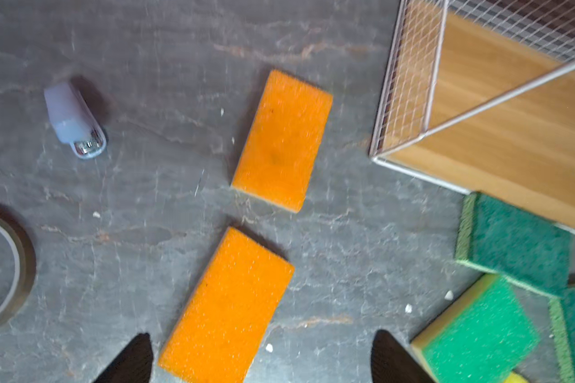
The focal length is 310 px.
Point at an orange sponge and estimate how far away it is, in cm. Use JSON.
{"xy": [215, 341], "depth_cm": 25.0}
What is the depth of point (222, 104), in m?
0.306
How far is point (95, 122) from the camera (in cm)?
27.6
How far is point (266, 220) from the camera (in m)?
0.295
